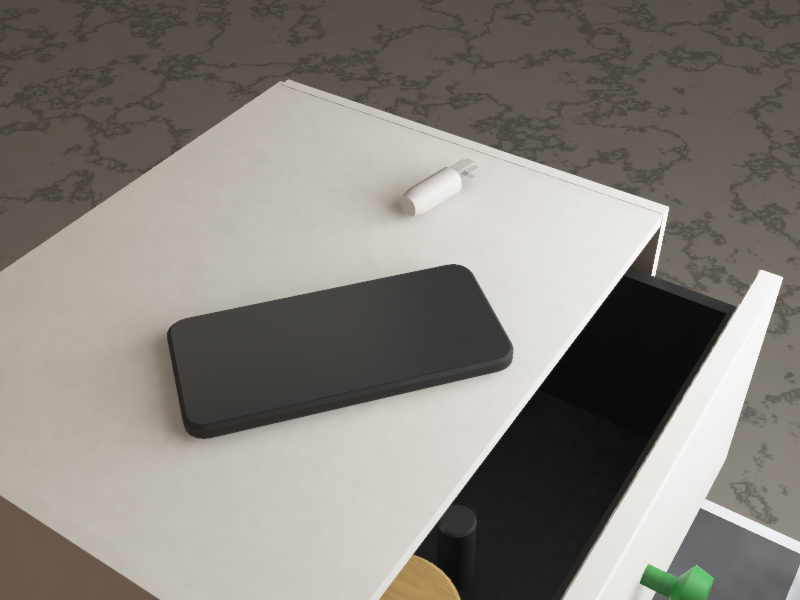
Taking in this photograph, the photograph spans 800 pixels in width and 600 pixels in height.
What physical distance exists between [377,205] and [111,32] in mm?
1690

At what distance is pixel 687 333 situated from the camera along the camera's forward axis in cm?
54.5

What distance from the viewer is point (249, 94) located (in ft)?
6.079

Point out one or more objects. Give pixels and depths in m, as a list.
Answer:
- plug [438,187]: 0.526 m

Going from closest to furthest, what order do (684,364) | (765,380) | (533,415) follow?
(684,364) < (533,415) < (765,380)

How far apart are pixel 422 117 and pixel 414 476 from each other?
1.442 metres

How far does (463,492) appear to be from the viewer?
0.580 meters

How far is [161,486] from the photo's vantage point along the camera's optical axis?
39.7cm

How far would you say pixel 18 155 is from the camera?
170.9cm

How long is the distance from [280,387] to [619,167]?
132.8cm

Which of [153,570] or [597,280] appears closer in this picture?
[153,570]

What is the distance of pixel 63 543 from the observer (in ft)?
1.260

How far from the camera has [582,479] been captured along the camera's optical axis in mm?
586

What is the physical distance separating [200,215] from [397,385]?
168 mm

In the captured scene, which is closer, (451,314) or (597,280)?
(451,314)

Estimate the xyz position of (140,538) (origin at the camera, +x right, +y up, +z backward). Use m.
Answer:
(-0.098, -0.090, -0.379)

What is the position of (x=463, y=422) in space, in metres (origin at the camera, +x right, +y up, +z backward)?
(0.027, -0.051, -0.420)

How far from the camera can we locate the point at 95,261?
503 millimetres
